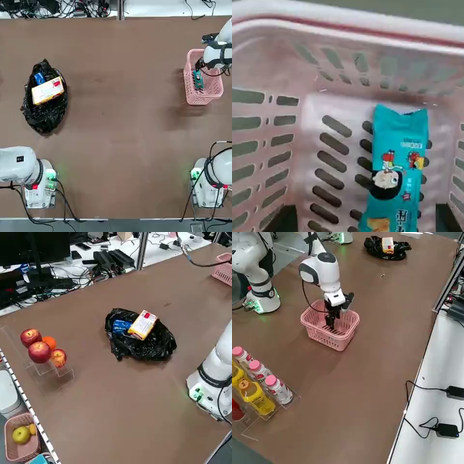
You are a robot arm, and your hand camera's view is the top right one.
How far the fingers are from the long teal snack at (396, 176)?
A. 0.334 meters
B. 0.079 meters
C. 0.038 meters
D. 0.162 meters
B
